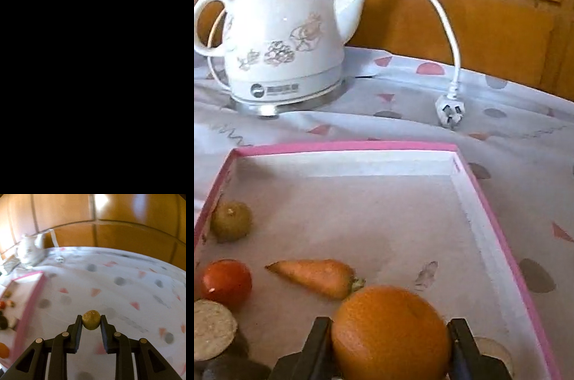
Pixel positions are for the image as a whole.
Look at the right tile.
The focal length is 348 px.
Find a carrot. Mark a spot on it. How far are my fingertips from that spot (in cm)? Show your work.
Where the fingertips would meet: at (387, 323), depth ≈ 13.1 cm
Carrot: at (314, 274), depth ≈ 18.6 cm
Ahead = object depth - fingertip depth = 18.6 - 13.1 = 5.5 cm
Right of the fingertips ≈ -4.0 cm
Down from the fingertips ≈ -1.2 cm
Straight-line distance = √(ahead² + right² + down²) = √(5.5² + (-4.0)² + (-1.2)²) = 6.9 cm
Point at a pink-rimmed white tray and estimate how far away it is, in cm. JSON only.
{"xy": [345, 146], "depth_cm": 26.6}
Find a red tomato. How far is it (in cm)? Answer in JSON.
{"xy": [225, 283], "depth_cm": 17.0}
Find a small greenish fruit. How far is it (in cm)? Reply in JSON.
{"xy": [231, 220], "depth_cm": 20.7}
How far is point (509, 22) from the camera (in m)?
0.384
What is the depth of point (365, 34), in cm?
44.7
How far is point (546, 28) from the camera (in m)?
0.374
